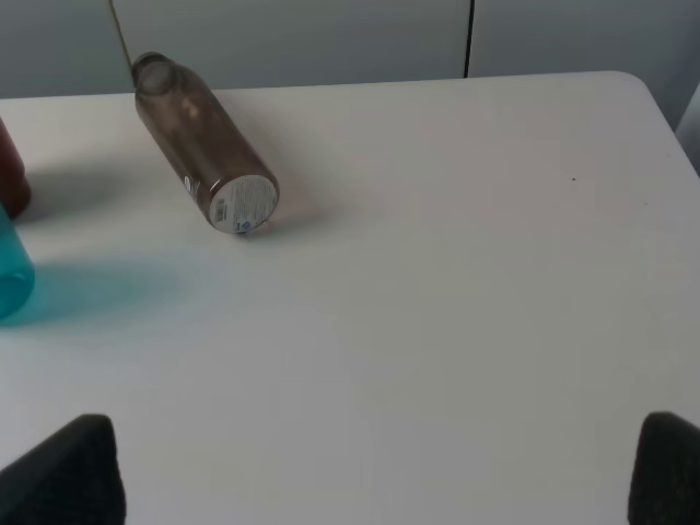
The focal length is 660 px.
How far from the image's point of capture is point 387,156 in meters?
0.575

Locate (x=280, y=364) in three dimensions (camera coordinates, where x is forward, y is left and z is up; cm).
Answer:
(43.7, 4.7, -6.6)

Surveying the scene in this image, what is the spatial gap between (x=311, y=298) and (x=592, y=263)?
209 mm

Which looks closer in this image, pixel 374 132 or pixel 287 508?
pixel 287 508

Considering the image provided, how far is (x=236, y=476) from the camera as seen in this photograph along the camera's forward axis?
1.275 ft

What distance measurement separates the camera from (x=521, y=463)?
1.293 feet

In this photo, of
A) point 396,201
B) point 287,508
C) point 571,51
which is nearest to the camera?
point 287,508

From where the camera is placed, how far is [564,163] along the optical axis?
0.570 meters

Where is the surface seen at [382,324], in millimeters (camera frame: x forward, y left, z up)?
(458, -21, -42)

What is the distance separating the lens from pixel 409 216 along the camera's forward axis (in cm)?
52.7

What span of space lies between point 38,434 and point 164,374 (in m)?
0.079

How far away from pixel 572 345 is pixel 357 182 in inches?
8.51

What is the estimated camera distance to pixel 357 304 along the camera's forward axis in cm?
46.9

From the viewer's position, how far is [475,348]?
44.5 cm

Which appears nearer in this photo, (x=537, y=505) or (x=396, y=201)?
(x=537, y=505)

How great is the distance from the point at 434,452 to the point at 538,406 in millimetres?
74

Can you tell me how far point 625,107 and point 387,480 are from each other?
1.397 ft

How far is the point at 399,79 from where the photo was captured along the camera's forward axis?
779mm

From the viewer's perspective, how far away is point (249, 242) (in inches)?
20.03

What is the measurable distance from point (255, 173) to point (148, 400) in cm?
17.1

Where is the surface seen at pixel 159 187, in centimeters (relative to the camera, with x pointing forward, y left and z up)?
(54.9, 15.9, 6.2)

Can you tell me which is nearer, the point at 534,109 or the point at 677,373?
the point at 677,373

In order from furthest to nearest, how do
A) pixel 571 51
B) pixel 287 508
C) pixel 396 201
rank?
pixel 571 51 → pixel 396 201 → pixel 287 508
